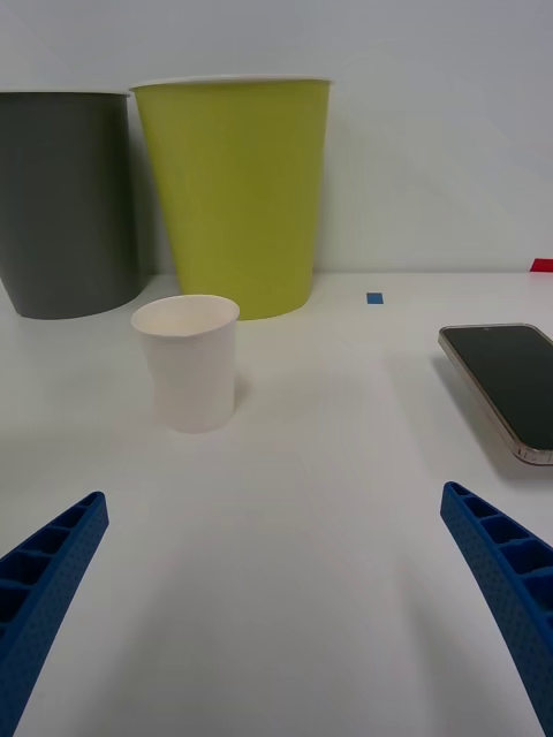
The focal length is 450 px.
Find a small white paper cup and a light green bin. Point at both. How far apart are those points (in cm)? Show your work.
Small white paper cup: at (190, 363), depth ~ 28.8 cm
Light green bin: at (236, 190), depth ~ 43.0 cm
Offset across the image ~ 16.8 cm
Depth offset = 43.0 - 28.8 = 14.2 cm
Distance = sqrt(offset across the image**2 + depth offset**2) = sqrt(16.8**2 + 14.2**2) = 22.0 cm
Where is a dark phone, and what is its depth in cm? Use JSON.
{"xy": [507, 386], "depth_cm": 29.5}
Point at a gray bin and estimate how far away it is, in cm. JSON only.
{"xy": [63, 209], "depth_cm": 46.5}
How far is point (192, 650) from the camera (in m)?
0.191
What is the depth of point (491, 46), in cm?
49.1
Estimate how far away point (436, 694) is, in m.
0.172
